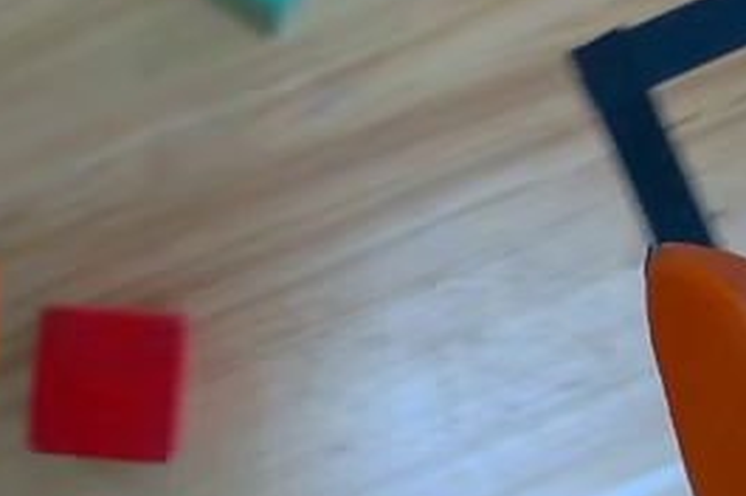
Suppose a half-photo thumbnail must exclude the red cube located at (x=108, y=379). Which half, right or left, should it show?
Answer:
Right.
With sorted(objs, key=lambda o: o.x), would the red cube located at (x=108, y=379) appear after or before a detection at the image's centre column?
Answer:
Before.
